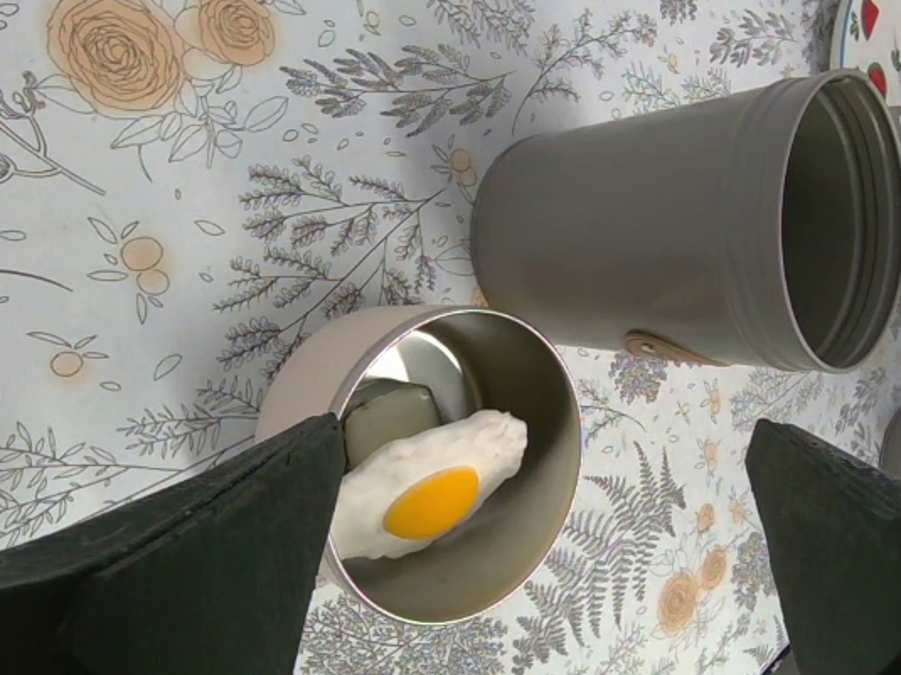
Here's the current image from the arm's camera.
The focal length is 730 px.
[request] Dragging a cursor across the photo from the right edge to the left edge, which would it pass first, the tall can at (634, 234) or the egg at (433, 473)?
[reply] the tall can
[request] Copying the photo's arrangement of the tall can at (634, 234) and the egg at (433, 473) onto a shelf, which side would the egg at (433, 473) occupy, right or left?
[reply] left
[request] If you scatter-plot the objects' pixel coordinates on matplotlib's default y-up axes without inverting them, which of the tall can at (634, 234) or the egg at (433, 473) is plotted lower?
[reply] the tall can
